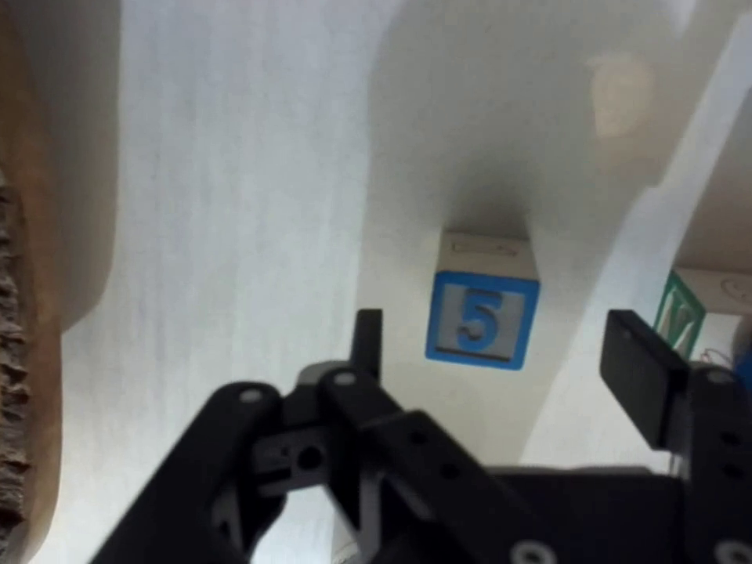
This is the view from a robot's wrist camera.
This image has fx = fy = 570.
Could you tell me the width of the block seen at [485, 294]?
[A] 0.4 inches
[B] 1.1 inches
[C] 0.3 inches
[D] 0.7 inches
[B]
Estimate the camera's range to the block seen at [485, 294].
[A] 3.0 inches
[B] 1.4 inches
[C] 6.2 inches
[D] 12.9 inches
[C]
